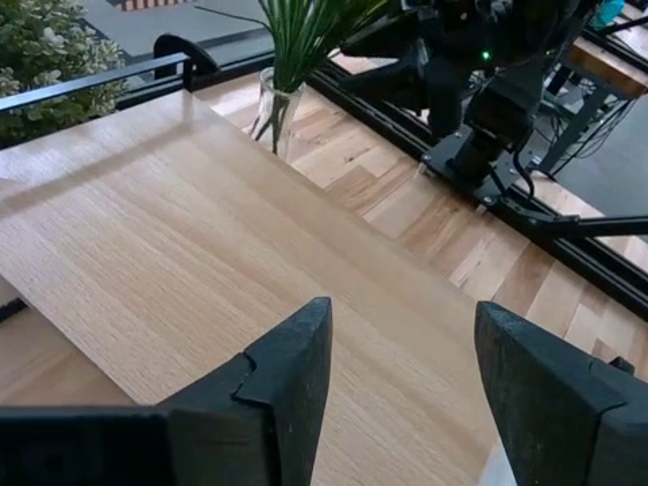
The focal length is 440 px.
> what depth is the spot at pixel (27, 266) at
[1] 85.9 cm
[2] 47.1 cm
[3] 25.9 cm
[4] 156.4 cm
[3]
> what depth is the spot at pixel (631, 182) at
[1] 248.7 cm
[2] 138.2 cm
[1]
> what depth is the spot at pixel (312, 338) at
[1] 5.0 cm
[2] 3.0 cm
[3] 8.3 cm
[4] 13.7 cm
[3]
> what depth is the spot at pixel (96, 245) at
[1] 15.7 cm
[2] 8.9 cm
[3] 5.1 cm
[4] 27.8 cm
[4]
